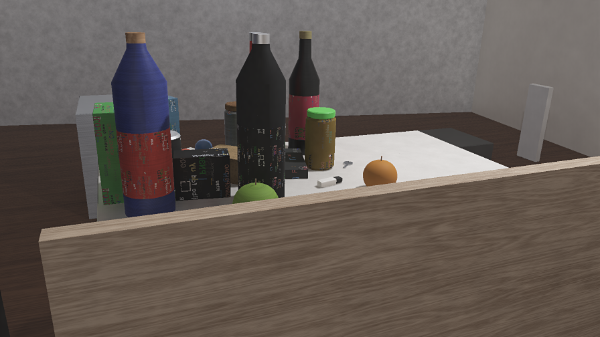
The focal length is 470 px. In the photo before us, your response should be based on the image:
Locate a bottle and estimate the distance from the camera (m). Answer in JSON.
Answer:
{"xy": [302, 92], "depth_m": 1.142}

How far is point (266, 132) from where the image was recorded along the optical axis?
32.13 inches

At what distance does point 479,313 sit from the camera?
0.50 meters

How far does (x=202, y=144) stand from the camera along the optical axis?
114.2 centimetres

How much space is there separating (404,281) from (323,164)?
64.5 cm

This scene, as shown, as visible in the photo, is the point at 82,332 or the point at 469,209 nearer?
the point at 82,332

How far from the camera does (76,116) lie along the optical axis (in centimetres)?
217.3

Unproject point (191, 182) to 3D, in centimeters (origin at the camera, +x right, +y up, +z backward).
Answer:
(-20.5, -2.6, -89.5)

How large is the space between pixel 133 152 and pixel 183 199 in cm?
16.0

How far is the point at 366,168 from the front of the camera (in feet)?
3.13

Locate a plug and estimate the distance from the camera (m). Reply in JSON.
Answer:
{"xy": [329, 181], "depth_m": 0.986}

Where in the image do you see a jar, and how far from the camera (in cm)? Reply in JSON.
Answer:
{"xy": [320, 138], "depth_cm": 105.4}

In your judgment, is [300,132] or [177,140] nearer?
[177,140]

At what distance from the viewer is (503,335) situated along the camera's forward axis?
0.53m

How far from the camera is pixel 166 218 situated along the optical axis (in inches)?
13.62

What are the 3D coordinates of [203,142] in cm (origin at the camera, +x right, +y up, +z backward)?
(-23.5, 6.4, -114.5)

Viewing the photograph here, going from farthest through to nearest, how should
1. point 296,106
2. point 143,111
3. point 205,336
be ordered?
point 296,106, point 143,111, point 205,336

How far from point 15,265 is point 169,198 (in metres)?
1.48

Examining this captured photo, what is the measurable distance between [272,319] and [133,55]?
0.52 metres

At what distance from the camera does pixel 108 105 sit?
34.71 inches
